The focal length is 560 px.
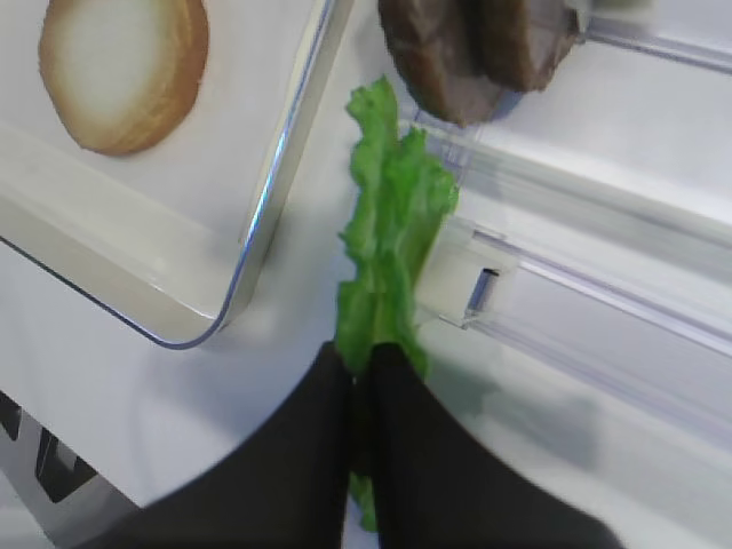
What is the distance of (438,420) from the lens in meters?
0.086

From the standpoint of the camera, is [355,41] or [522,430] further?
[355,41]

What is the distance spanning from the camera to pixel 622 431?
0.188 m

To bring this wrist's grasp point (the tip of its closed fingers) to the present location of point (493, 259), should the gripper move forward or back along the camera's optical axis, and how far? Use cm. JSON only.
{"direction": "forward", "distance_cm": 7.8}

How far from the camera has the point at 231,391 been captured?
0.258 m

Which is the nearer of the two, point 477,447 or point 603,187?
point 477,447

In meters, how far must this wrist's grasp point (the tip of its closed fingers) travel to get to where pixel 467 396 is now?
0.099

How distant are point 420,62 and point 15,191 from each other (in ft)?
0.919

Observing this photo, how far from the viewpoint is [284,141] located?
22.7 centimetres

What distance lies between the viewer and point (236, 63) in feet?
0.823

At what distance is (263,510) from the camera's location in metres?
0.059

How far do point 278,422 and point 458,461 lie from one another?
0.027 m

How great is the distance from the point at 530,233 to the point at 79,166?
0.234m

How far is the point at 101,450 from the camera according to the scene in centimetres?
29.3

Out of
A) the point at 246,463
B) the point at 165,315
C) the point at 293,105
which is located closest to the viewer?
the point at 246,463

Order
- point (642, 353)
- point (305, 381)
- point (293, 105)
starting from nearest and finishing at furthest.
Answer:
point (305, 381)
point (642, 353)
point (293, 105)

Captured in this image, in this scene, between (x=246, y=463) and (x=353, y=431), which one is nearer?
(x=246, y=463)

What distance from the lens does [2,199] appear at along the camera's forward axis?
0.322 meters

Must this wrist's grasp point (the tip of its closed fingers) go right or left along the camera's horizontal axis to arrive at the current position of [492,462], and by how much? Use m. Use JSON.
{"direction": "right", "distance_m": 0.017}

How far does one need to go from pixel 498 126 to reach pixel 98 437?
0.252m

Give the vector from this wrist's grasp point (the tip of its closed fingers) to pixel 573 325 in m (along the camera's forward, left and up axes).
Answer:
(0.072, -0.071, 0.001)

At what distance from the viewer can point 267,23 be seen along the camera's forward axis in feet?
0.798

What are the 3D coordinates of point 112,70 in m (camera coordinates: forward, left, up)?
(0.259, 0.118, 0.086)

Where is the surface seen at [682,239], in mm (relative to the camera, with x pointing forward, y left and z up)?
(180, -100, 6)

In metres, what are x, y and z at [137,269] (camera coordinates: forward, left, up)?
(0.279, 0.115, -0.006)

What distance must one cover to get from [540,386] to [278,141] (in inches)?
5.72

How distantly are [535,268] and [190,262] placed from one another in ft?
0.518
